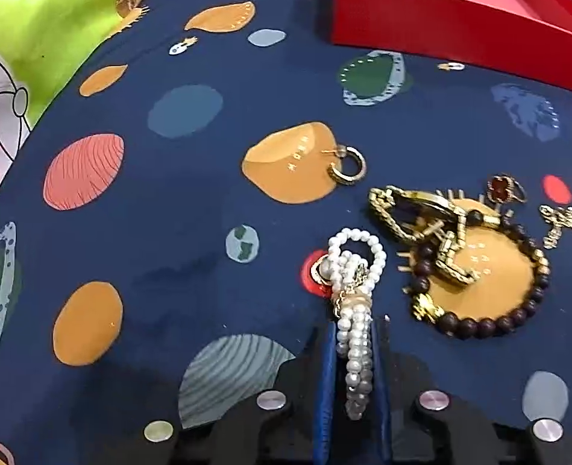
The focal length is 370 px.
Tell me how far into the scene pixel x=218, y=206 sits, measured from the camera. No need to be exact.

155 millimeters

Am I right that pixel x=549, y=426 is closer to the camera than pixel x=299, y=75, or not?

yes

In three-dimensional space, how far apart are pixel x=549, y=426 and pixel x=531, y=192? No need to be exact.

145 millimeters

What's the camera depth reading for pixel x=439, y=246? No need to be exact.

137 millimeters

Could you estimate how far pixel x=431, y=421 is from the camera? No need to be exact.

68 millimeters

